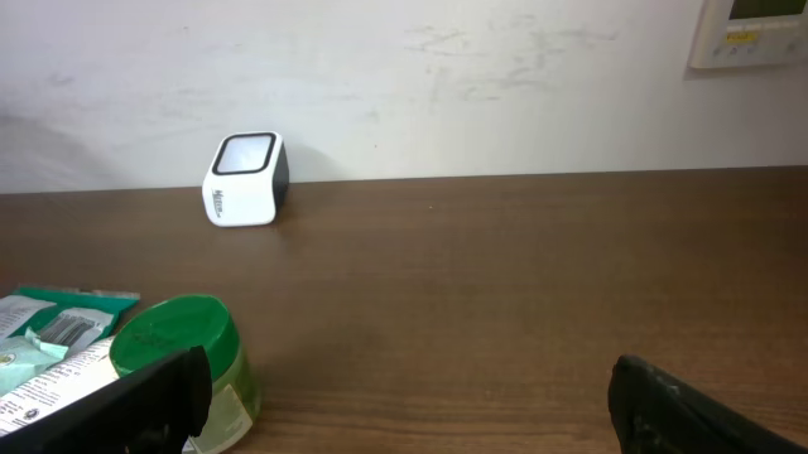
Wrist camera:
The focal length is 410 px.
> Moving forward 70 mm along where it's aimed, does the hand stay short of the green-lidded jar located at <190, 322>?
Yes.
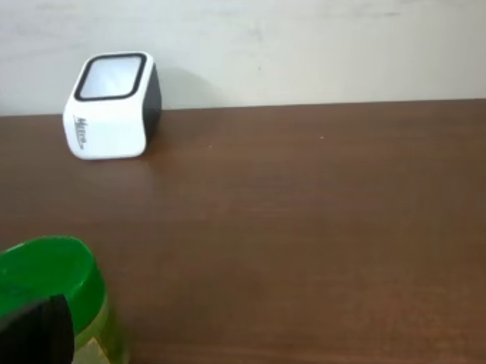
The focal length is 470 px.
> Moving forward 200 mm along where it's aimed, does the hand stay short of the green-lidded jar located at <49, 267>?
No.
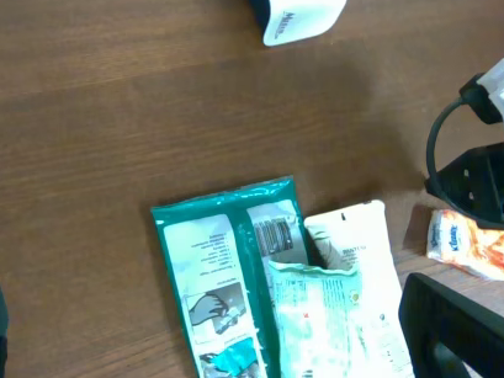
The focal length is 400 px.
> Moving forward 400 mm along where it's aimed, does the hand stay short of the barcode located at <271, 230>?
No.
